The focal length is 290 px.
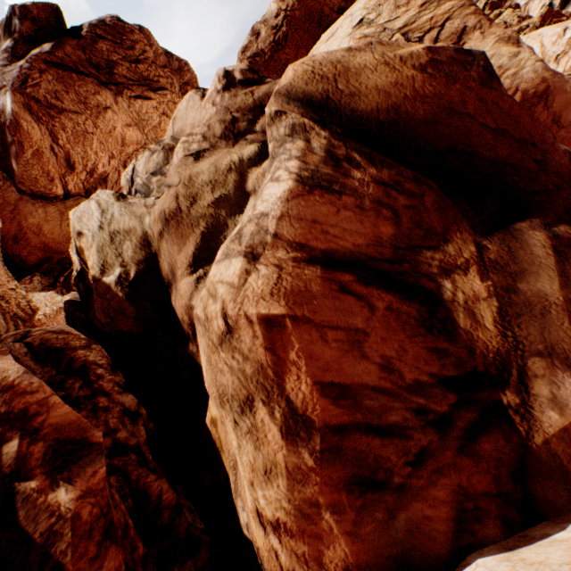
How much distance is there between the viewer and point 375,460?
137 inches

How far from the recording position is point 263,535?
3586mm

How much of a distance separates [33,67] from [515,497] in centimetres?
3244

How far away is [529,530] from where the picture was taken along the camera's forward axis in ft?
12.1

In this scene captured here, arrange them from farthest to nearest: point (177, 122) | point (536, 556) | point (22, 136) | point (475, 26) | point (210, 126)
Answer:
point (475, 26), point (22, 136), point (177, 122), point (210, 126), point (536, 556)

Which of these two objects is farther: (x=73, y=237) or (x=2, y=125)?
(x=2, y=125)

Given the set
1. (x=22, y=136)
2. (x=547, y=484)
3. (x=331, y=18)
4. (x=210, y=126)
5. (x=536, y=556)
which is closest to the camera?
(x=536, y=556)

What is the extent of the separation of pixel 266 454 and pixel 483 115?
6807 mm

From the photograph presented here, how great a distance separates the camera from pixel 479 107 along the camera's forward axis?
5.32 metres

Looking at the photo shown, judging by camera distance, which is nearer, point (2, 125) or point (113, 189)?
point (2, 125)

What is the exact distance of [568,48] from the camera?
40.6 m

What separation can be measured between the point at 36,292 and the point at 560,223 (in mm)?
27468

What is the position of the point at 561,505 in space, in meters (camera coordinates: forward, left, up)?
(3.87, -3.74, -2.98)

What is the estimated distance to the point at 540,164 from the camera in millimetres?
5648

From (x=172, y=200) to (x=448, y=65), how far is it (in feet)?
20.3

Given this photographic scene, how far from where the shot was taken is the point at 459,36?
87.9 feet

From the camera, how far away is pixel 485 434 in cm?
411

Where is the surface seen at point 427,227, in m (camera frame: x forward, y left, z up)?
(5.17, -2.58, 1.06)

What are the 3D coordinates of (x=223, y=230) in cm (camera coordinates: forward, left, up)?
(629, 137, 121)

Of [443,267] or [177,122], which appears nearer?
[443,267]

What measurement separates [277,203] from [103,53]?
97.7ft

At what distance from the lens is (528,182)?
219 inches

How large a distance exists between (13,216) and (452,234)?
26.7 metres
